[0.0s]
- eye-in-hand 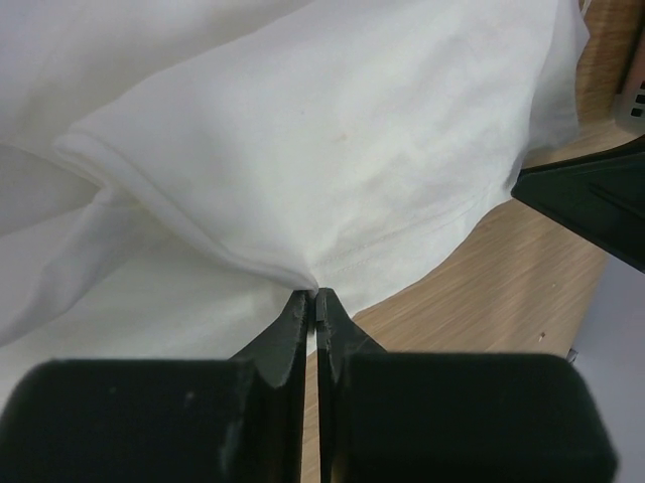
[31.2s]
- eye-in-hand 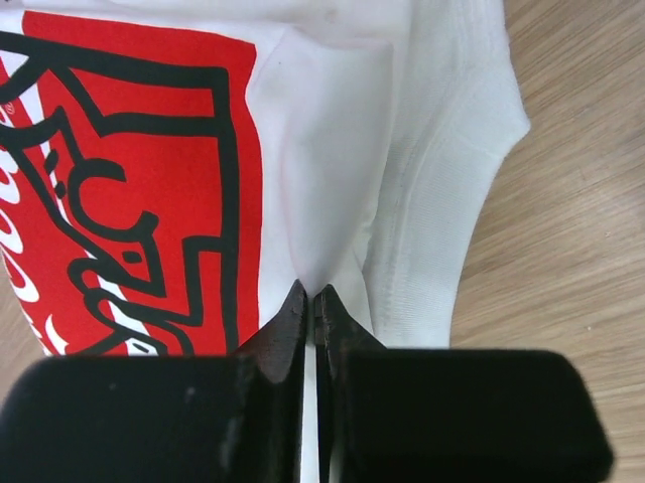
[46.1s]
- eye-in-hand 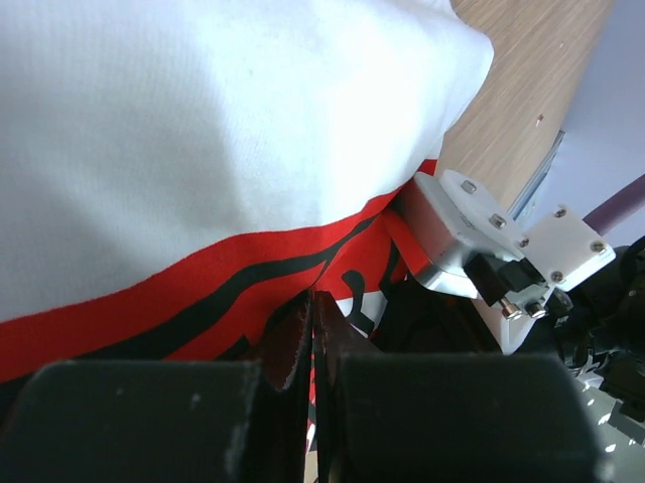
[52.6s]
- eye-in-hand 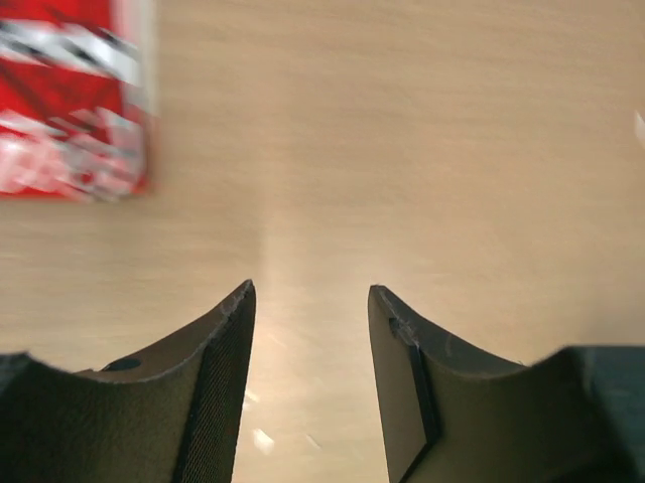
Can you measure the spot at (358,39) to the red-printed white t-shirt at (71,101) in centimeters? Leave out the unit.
24.6
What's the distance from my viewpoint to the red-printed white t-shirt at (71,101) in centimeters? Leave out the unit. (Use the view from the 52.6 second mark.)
29.6
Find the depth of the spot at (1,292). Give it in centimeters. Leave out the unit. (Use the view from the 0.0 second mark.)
10.3
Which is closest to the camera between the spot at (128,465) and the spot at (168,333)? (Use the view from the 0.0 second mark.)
spot at (128,465)
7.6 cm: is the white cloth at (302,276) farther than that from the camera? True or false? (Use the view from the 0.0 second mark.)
true
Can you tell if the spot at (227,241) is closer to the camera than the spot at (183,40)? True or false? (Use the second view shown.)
false
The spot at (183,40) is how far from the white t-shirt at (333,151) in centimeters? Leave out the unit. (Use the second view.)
6.3
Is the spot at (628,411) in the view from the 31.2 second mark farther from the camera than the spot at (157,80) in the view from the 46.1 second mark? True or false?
true
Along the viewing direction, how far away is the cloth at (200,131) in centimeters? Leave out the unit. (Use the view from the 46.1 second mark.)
7.5
